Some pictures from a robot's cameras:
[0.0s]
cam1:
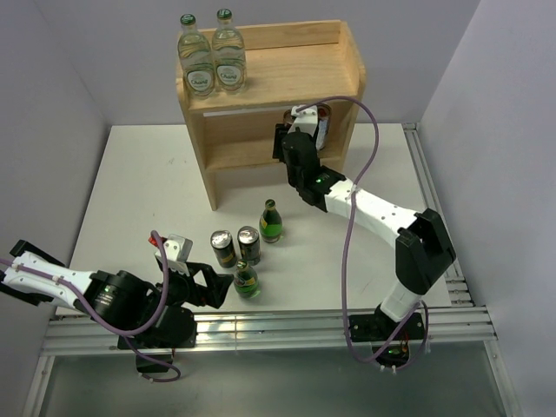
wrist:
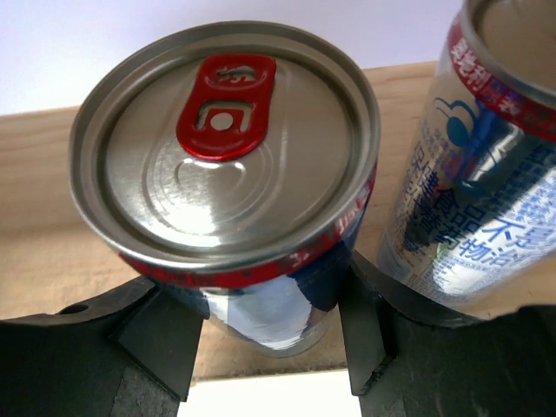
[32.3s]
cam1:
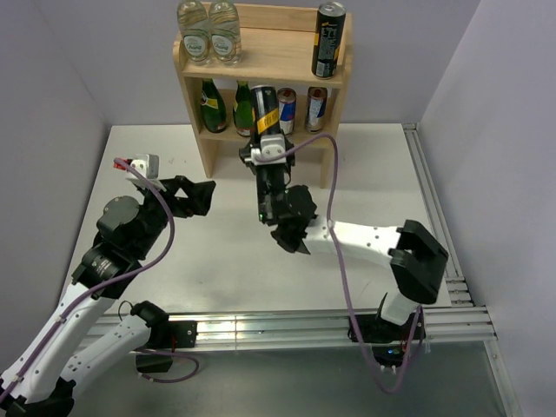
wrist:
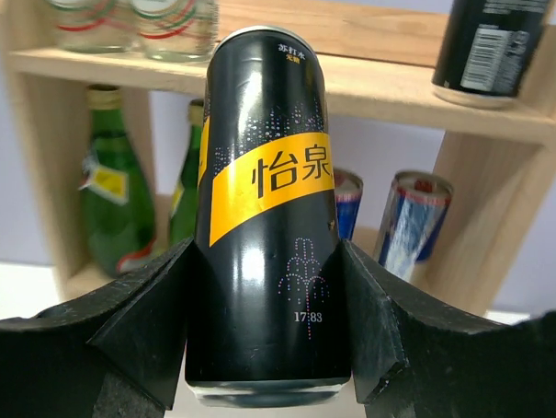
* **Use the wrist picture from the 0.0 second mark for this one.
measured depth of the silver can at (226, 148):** 2.7 in
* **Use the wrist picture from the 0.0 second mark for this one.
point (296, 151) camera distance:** 2.7 in
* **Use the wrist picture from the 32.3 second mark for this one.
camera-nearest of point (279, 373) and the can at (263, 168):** Point (279, 373)
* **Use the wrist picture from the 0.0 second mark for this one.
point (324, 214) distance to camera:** 2.5 in
